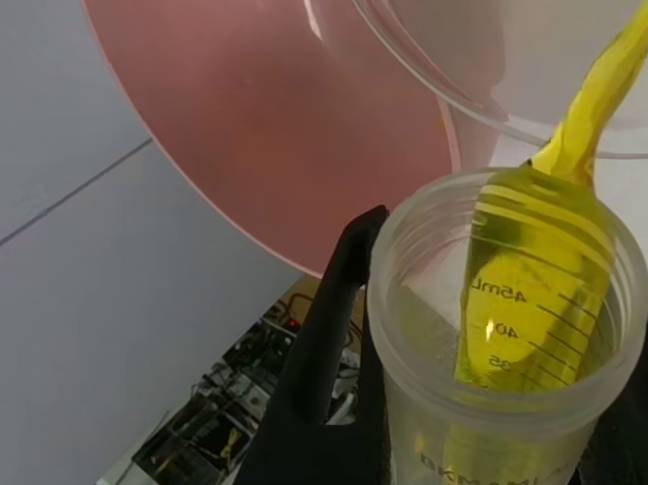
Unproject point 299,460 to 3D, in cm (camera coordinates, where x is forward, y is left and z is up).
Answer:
(7.5, 0.3, -2.6)

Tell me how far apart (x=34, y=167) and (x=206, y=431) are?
2.442 meters

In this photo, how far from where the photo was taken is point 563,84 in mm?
205

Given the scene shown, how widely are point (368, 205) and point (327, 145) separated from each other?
34 mm

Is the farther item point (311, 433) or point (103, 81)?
point (103, 81)

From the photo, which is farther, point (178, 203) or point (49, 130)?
point (178, 203)

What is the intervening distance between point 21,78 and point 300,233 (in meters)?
0.154

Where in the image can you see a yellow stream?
[621,58]

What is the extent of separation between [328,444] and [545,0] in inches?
6.56

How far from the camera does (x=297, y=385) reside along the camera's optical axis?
0.283 ft

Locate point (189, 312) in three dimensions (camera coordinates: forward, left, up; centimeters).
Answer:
(58.7, 11.7, -6.3)

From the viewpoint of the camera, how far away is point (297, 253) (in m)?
0.240

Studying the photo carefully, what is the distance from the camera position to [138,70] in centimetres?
24.2

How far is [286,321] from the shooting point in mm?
2700

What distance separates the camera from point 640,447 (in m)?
0.069

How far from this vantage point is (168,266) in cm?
51.1

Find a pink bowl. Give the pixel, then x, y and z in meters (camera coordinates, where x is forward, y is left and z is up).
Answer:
[267,79], at (0.259, 0.021, 0.065)

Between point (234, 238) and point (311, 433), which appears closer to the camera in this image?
point (311, 433)

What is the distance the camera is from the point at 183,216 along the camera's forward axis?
0.489m
